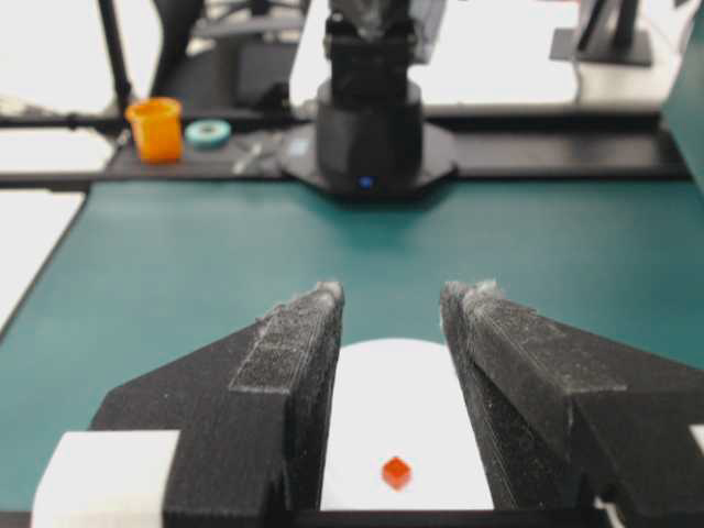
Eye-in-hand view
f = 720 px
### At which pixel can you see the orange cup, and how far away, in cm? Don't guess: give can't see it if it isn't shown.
(154, 130), 73.9cm

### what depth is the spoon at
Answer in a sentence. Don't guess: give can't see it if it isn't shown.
can't see it

